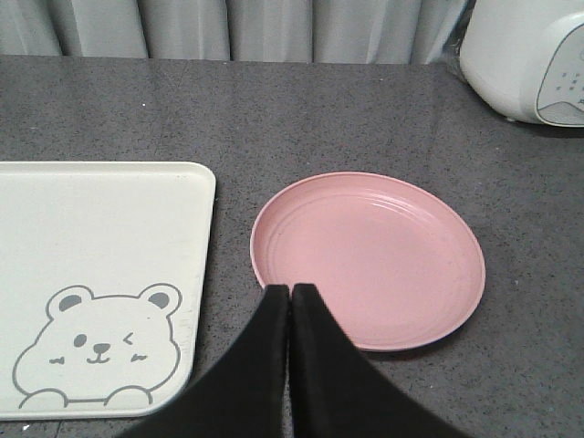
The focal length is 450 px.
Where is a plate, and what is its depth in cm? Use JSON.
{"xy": [394, 262], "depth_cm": 40.5}
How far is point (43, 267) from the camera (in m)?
0.39
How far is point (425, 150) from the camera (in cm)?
54.8
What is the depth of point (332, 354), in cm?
8.3
